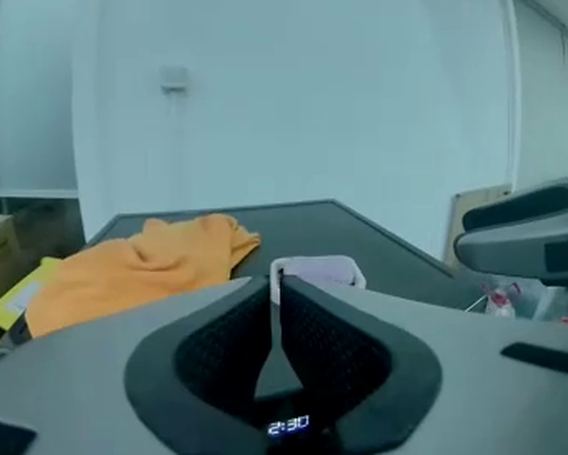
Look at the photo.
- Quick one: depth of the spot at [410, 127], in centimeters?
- 103.6 cm
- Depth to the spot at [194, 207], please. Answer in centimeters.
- 91.8 cm
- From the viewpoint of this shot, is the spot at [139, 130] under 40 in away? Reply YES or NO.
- YES
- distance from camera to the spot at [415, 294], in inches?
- 13.1 in
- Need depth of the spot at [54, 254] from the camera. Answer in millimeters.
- 1131 mm
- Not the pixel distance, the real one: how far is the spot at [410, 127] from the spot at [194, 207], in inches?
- 39.7 in
